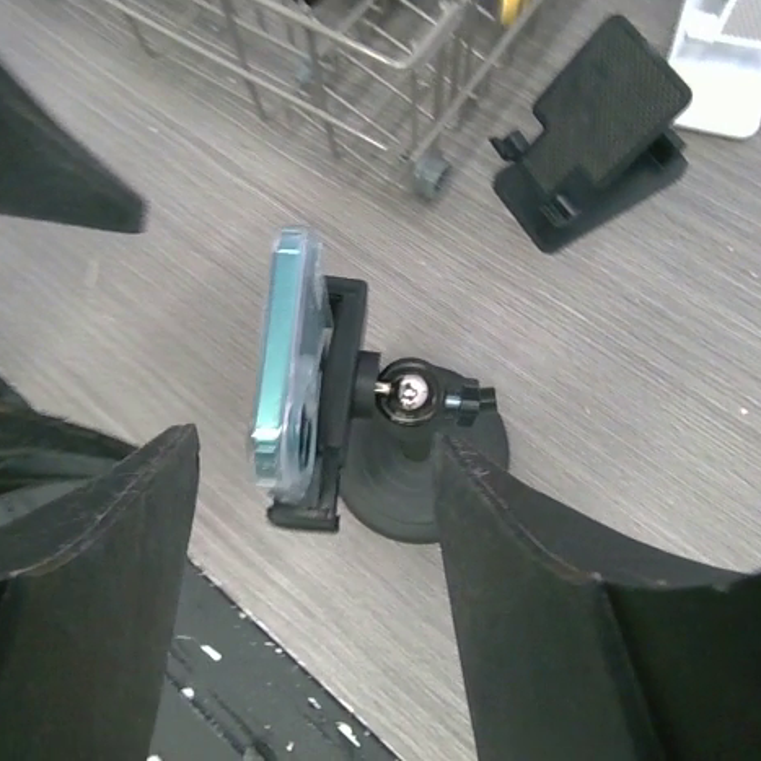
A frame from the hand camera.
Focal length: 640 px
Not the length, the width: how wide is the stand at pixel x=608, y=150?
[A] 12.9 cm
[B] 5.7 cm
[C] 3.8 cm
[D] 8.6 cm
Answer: A
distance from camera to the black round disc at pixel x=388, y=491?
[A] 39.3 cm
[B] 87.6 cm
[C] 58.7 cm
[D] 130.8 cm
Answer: A
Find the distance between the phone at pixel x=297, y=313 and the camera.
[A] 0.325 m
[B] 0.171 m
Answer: B
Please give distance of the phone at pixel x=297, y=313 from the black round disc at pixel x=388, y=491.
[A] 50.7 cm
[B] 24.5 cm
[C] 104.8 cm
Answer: B
